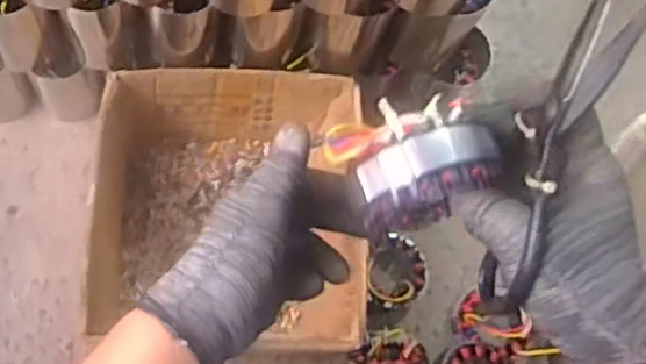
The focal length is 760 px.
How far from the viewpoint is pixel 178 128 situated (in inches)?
36.93

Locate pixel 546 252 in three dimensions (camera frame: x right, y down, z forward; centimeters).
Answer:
(11.2, 3.6, 42.2)

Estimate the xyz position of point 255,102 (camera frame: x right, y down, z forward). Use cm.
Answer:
(-8.2, -9.4, 91.0)

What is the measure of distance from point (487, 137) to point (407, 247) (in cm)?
52.1

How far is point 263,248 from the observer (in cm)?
43.4

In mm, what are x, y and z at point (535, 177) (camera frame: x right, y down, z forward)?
(108, -3, 427)

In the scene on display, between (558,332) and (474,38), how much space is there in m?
0.569

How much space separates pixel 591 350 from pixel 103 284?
51.8 cm

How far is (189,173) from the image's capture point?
0.967 meters

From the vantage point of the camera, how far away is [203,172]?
0.975 meters

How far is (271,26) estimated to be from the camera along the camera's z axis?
33.33 inches

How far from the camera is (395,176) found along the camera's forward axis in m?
0.439

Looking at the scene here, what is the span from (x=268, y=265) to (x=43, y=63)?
21.51 inches

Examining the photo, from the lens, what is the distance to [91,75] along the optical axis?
0.910m

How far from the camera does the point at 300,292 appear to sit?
0.500 metres

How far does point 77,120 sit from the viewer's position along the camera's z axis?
3.143 feet
